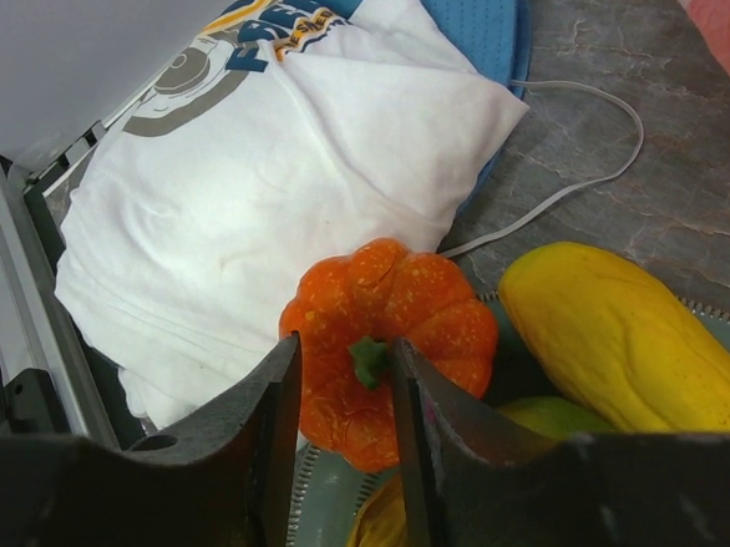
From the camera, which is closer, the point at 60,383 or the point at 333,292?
the point at 333,292

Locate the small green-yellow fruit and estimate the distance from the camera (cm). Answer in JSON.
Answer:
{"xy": [554, 418], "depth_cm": 14.3}

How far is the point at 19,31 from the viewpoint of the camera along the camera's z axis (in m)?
0.35

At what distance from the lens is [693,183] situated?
0.21 meters

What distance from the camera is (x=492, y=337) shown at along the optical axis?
0.16 meters

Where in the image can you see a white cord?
[583, 185]

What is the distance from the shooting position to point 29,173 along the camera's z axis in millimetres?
394

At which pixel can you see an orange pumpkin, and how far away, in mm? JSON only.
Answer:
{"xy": [442, 337], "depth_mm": 152}

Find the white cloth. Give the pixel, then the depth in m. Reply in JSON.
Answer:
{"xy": [293, 193], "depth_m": 0.219}

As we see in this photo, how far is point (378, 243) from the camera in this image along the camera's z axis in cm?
17.1

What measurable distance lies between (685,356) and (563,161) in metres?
0.12

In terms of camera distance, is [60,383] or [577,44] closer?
[577,44]

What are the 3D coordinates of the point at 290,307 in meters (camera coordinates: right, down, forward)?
(-0.026, 0.012, 0.171)

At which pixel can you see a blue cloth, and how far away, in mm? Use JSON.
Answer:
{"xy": [480, 19], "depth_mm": 242}

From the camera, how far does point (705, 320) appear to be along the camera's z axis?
0.567ft

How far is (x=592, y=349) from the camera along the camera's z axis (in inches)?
5.82

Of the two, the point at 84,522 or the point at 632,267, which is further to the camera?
the point at 632,267

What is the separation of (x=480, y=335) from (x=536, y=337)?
23mm

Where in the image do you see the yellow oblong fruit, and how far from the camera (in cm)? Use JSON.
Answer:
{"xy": [623, 343], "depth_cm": 14.3}

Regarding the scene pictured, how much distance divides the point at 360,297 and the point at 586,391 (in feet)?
0.25

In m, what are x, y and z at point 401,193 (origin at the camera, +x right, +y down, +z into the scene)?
(0.015, -0.033, 0.206)

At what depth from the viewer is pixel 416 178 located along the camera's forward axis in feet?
0.68

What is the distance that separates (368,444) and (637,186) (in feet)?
0.54
